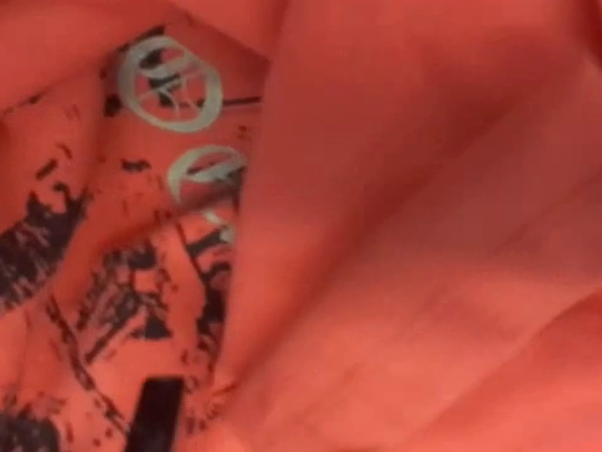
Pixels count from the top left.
shirt (x, y) = (x=418, y=319)
distance from camera to point (x=212, y=256) (cm) = 21.3
distance camera to point (x=467, y=299) (cm) = 19.7
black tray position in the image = black tray not found
